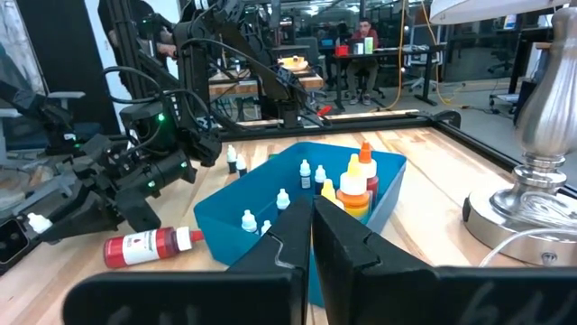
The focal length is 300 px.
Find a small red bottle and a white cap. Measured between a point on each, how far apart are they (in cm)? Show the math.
Small red bottle: at (157, 244), depth: about 34.0 cm
White cap: at (39, 222), depth: about 35.3 cm
Difference across the image: about 15.1 cm
Depth difference = 35.3 - 34.0 = 1.3 cm
Total distance = sqrt(difference across the image^2 + depth difference^2) = sqrt(15.1^2 + 1.3^2) = 15.2 cm
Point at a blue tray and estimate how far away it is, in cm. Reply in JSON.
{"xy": [251, 192], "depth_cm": 41.2}
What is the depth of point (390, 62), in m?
3.814
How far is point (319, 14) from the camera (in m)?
3.767
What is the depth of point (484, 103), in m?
3.564
